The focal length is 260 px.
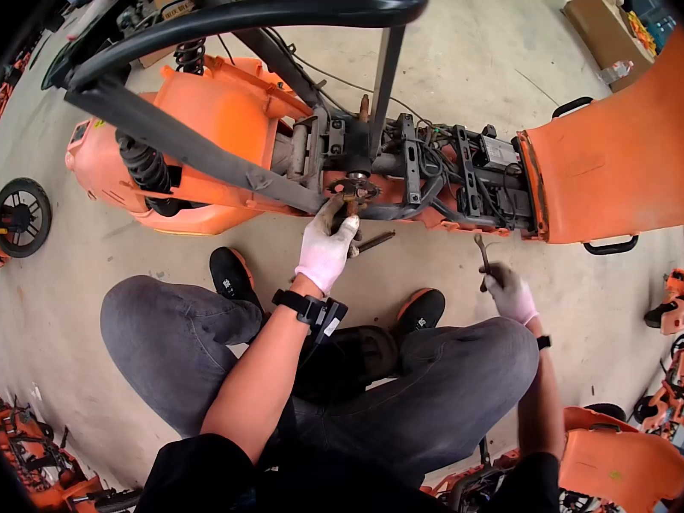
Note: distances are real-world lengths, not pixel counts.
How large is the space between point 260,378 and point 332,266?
0.17 meters

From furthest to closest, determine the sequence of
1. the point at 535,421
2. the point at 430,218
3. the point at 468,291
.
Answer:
1. the point at 468,291
2. the point at 430,218
3. the point at 535,421

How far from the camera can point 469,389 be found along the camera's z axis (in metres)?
0.23

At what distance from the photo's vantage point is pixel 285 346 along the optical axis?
30.3cm

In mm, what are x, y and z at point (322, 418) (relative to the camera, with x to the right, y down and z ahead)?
(-33, 250, 352)

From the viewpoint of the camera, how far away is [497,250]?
2.179 feet

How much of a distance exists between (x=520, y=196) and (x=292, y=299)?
1.540ft

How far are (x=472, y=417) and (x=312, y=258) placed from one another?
27.6cm

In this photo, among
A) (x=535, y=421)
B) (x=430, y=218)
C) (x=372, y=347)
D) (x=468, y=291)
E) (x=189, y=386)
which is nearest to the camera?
(x=189, y=386)

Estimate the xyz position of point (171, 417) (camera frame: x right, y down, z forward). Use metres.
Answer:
(-0.200, 0.183, 0.215)

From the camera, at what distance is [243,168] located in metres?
0.25

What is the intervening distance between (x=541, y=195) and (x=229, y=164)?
1.796ft

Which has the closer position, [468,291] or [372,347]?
[372,347]

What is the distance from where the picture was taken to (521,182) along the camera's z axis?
0.46 m

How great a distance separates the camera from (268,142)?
0.40m

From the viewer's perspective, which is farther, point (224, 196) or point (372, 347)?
point (372, 347)

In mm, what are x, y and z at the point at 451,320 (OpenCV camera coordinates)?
(290, 169, 648)

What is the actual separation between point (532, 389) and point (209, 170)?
0.51 meters

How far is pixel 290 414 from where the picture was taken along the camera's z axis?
33.7 cm

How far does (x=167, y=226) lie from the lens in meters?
0.38

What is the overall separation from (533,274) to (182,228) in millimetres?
908

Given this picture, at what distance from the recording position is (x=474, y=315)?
0.65 m
